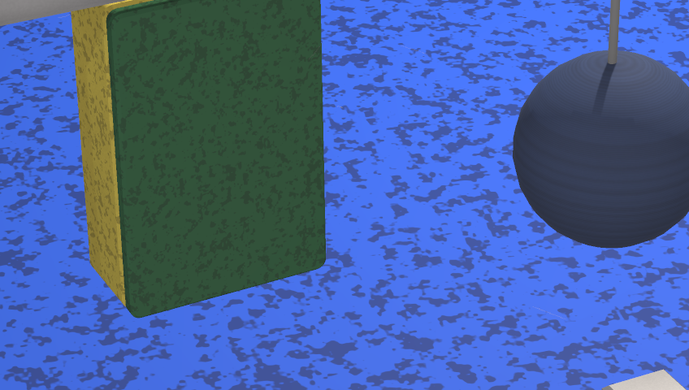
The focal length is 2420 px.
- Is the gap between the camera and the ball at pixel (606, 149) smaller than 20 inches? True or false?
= False.
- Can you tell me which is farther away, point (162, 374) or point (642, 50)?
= point (642, 50)
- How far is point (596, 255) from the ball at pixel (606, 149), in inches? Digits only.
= 12.2
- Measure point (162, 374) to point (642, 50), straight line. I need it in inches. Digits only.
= 15.1
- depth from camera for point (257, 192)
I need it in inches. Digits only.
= 29.9
